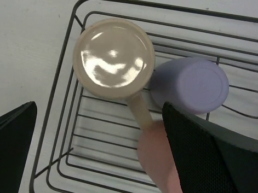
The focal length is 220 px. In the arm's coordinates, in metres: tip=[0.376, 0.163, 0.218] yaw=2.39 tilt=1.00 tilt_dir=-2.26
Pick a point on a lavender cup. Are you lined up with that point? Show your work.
Lavender cup: pixel (189, 85)
Where the gripper would land if it went straight down: (102, 98)
Gap right in the picture ≈ 0.083 m
Gap up in the picture ≈ 0.013 m
Picture right, in the arm's axes = (cos(yaw), sin(yaw)) = (cos(2.39), sin(2.39)) = (-0.731, 0.683)
Picture up, in the arm's axes = (-sin(yaw), cos(yaw)) = (-0.683, -0.731)
Move = gap right × picture right + gap up × picture up = 0.083 × (-0.731, 0.683) + 0.013 × (-0.683, -0.731) = (-0.070, 0.047) m
New position = tip + move = (0.376, 0.163) + (-0.070, 0.047) = (0.306, 0.210) m
Distance to move = √((-0.070)² + 0.047²) = 0.084 m
Lined up (within 0.02 m)? 0.084 ≥ 0.02, so no
